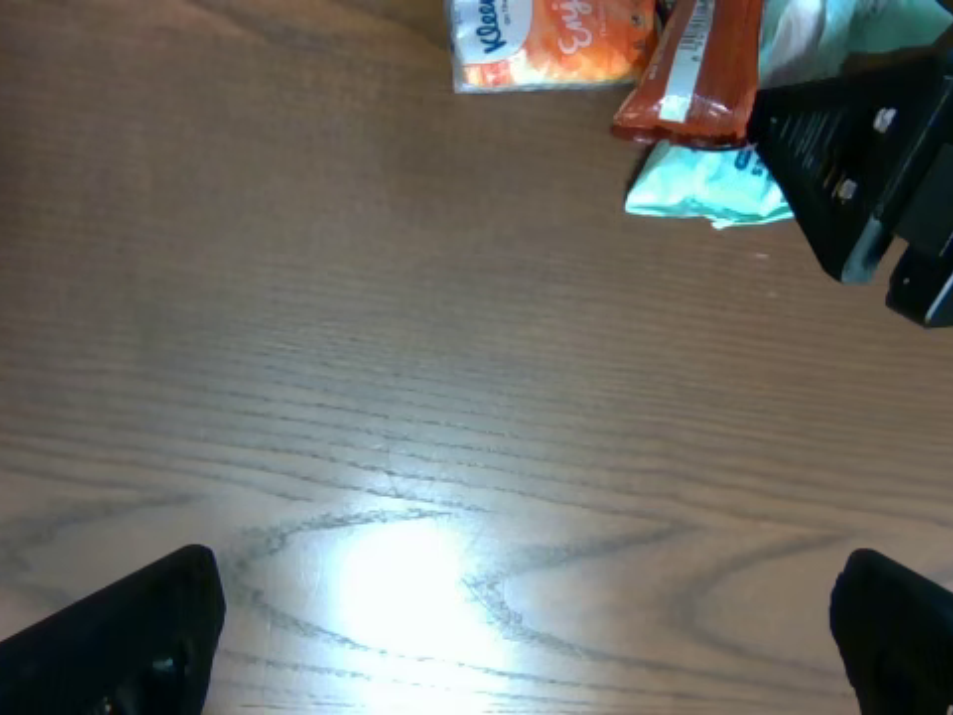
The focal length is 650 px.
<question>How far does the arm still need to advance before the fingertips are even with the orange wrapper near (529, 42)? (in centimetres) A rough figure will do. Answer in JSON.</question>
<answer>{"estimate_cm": 18}</answer>
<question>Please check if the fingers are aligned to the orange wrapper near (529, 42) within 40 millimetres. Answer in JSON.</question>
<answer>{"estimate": false}</answer>
